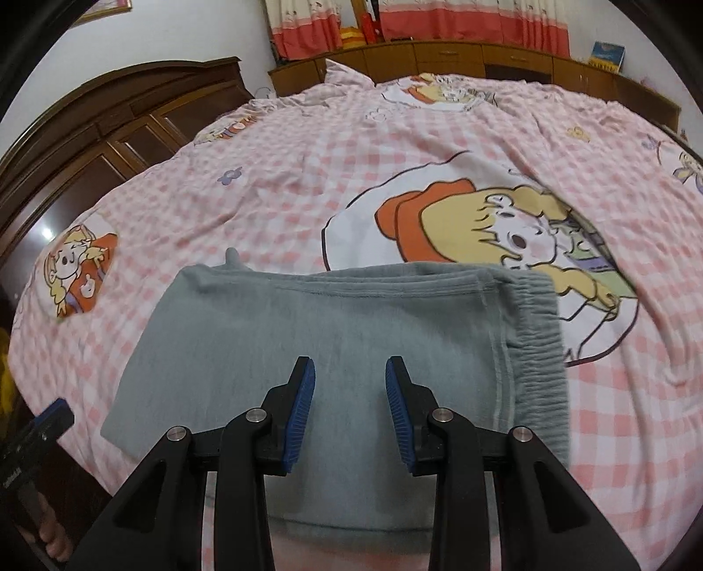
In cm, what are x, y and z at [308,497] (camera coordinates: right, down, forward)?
(-2.2, 10.2, 10.7)

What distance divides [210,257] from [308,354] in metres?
0.235

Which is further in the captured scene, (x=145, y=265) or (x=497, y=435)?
(x=145, y=265)

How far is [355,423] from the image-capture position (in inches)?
5.14

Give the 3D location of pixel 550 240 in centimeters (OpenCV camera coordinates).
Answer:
(18.8, -5.2, 20.4)

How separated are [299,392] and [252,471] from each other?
42 mm

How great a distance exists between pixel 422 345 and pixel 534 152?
13.76 inches

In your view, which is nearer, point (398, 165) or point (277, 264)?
point (277, 264)

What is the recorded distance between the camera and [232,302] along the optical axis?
20.7 centimetres

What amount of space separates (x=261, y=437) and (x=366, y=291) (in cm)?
12.5

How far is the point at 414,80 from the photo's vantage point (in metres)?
0.821

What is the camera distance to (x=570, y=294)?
0.517 feet

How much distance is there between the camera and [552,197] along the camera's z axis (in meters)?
0.227

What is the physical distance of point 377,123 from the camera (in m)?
0.408

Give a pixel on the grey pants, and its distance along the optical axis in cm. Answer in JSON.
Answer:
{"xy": [334, 334], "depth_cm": 16.8}

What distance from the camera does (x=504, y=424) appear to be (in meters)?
0.105

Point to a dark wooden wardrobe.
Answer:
[88, 145]

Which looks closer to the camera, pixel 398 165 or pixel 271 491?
pixel 271 491

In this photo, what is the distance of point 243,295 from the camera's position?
0.208 m
